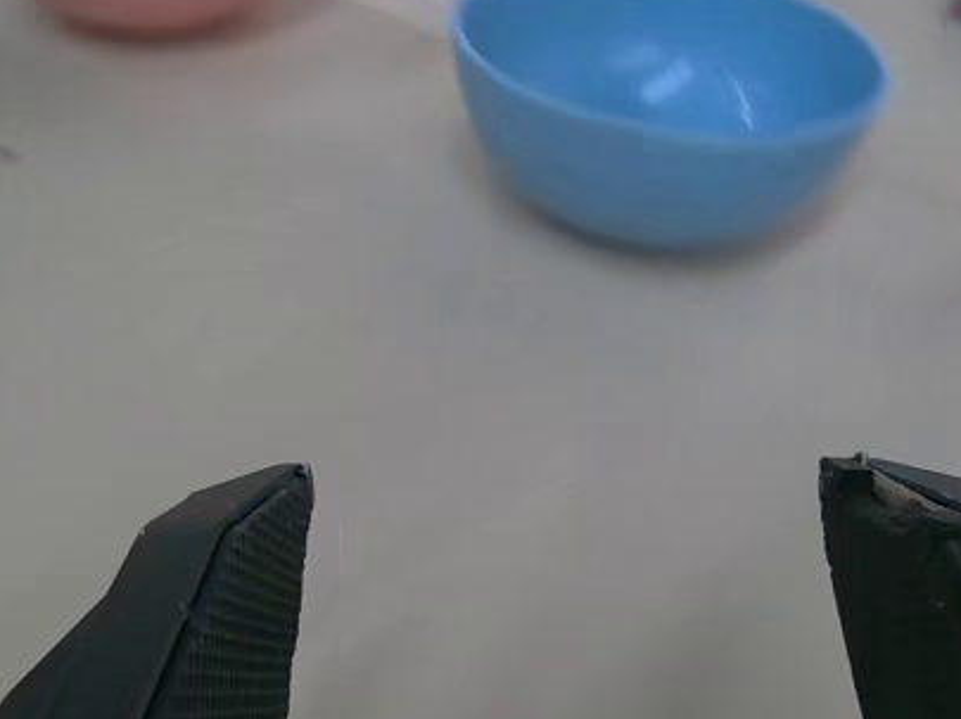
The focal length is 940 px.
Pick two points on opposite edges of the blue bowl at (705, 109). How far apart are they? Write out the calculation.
Real size ≈ 11.2 cm
Edge pixels: (457, 68), (862, 136)
Size in the image = √((862 - 457)² + (136 - 68)²) = 411 px
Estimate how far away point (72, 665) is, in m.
0.064
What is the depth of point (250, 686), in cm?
7.8
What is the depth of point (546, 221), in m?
0.301
